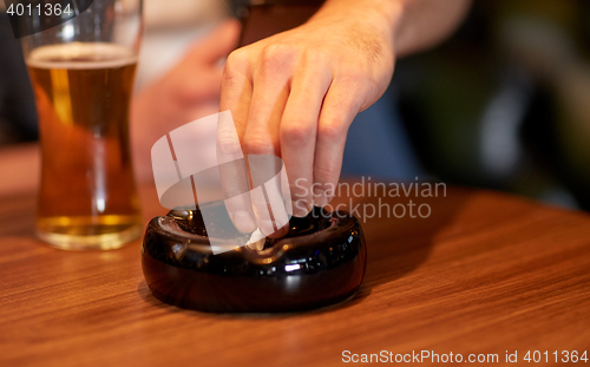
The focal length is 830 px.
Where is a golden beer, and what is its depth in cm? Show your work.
Pixel: (85, 144)
Endpoints: (78, 43), (90, 248)
Size in pixels = √((90 - 78)² + (248 - 43)²) = 205 px
True size ≈ 15.4 cm
Distance from the camera = focal length × true size / size in pixels = 830 × 15.4 / 205 = 62.4 cm
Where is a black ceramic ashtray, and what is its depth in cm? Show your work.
Pixel: (250, 270)
Endpoints: (144, 266), (364, 263)
Size in pixels = √((364 - 144)² + (266 - 263)²) = 220 px
True size ≈ 13.2 cm
Distance from the camera = focal length × true size / size in pixels = 830 × 13.2 / 220 = 49.8 cm
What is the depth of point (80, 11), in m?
0.593
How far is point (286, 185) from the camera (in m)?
0.527
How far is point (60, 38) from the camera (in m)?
0.596
